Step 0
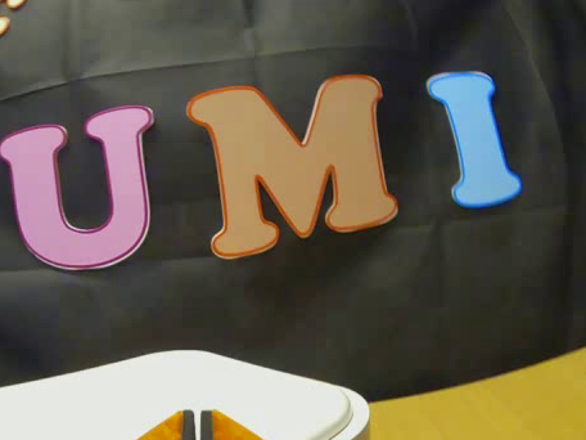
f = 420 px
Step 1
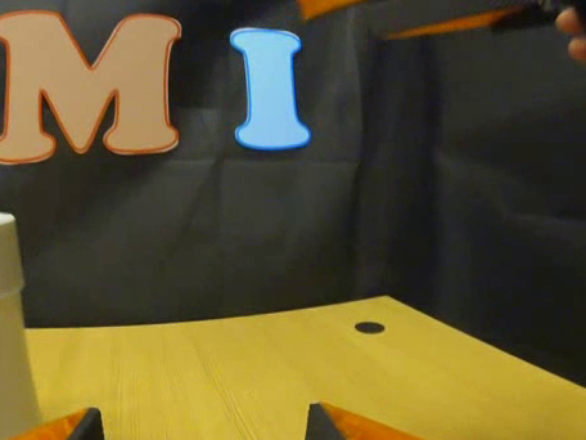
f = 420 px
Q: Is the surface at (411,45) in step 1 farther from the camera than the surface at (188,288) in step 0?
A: Yes
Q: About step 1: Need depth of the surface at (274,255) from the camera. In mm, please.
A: Around 771 mm
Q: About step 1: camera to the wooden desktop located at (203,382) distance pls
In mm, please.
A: Around 469 mm
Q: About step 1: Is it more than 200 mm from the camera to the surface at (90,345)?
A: Yes
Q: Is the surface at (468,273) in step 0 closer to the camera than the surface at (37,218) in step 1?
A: No
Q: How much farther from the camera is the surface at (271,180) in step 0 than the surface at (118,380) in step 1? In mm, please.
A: 185 mm
